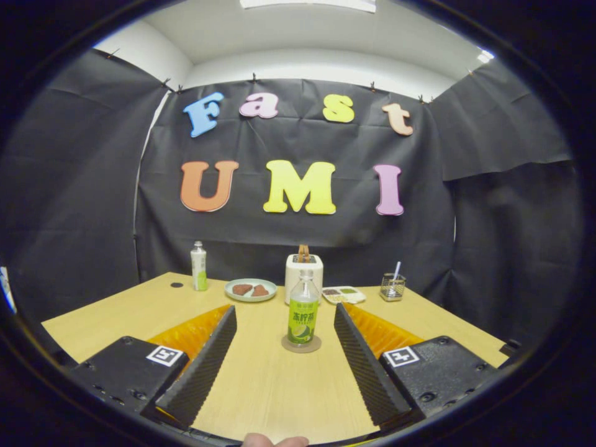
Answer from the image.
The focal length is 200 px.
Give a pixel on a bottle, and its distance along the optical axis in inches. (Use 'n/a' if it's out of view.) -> [302, 310], 14.4 in
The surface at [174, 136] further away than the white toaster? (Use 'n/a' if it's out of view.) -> Yes.
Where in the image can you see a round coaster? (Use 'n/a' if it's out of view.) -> [300, 349]
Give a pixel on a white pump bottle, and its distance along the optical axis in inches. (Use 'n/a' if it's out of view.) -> n/a
